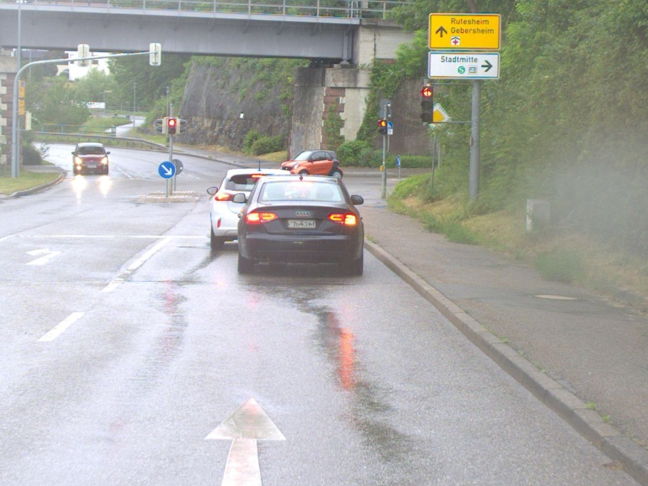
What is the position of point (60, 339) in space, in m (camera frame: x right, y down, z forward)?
(-2.36, 0.86, 16.11)

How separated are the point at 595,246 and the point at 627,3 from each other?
170 inches

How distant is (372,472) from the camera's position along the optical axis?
929cm

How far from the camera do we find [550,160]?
1297 inches

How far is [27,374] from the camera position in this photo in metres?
13.3

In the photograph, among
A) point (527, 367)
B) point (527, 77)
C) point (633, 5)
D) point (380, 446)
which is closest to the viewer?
point (380, 446)

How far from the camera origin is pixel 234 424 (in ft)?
36.7

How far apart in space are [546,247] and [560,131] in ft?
12.8

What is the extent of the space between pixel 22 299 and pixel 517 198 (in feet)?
67.8

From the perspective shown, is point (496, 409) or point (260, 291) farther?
point (260, 291)

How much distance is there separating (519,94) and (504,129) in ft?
3.46

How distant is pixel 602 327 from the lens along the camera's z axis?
56.2 ft

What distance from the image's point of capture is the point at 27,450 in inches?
387

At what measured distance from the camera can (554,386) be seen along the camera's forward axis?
41.0 feet

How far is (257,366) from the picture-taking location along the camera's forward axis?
14.2 m

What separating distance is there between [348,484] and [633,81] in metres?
17.5

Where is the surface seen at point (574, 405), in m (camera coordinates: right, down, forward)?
(1.60, 1.03, 11.52)

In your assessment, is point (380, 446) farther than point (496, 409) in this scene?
No

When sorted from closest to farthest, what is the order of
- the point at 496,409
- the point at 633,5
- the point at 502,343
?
the point at 496,409, the point at 502,343, the point at 633,5

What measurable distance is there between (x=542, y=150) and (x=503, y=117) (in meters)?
7.72

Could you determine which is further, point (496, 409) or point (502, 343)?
point (502, 343)

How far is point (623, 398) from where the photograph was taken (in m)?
11.7

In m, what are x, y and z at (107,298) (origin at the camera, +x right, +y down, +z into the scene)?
(-2.47, 0.63, 20.53)
